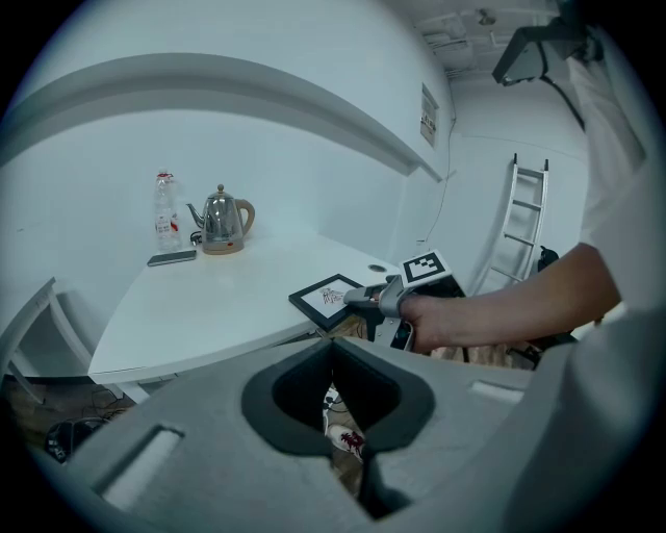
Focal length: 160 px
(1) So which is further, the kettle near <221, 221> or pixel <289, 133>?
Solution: It would be pixel <289, 133>.
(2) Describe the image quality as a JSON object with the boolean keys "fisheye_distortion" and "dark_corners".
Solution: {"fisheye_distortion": true, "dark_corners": true}
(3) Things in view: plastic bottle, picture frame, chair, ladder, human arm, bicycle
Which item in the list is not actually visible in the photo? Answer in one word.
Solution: Bicycle
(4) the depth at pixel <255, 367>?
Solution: About 6.4 centimetres from the camera.
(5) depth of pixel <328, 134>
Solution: Its depth is about 71.1 centimetres.
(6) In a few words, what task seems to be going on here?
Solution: Gripping a framed picture with a hand-held gripper
